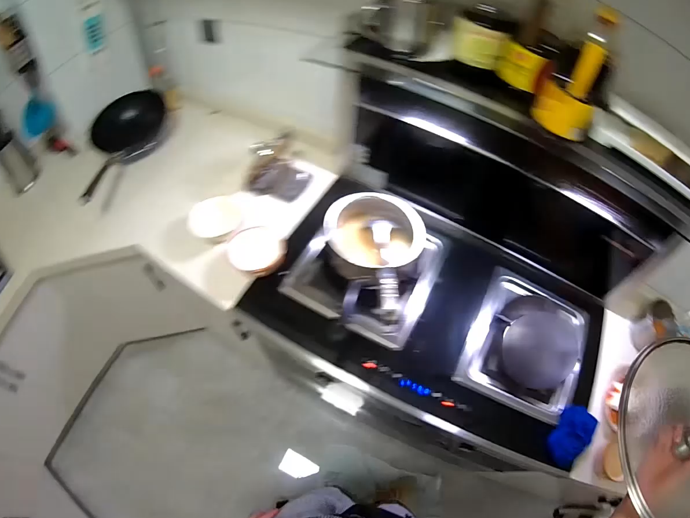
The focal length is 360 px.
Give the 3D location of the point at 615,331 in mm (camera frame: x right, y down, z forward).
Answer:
(758, 208, 773)

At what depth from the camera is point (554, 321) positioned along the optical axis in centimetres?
78.9

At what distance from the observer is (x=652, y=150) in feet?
1.507

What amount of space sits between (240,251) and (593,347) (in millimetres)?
939

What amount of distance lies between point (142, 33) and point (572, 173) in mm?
1441

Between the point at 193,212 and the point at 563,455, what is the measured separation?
1.081 metres

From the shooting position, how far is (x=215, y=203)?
2.957ft

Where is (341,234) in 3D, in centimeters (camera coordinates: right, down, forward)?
(-0.7, -5.1, 76.4)

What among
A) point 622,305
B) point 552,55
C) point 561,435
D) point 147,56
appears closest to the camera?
point 552,55

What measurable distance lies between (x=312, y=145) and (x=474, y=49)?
531mm

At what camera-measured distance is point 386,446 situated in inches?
50.47

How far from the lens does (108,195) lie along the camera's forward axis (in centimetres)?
95.7

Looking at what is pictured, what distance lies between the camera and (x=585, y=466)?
0.588m

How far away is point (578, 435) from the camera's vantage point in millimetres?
630

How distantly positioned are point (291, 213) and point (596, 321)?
88.5cm

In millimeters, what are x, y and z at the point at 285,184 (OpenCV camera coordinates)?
(-165, -203, 956)

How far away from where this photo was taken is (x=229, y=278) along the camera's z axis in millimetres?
789

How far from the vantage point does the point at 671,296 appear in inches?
32.43

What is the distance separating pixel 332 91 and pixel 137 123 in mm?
786

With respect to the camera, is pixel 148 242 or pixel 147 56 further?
pixel 147 56

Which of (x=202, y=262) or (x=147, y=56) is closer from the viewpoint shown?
(x=202, y=262)

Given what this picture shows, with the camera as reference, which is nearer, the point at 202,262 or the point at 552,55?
the point at 552,55

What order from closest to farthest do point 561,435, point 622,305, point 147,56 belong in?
point 561,435
point 622,305
point 147,56
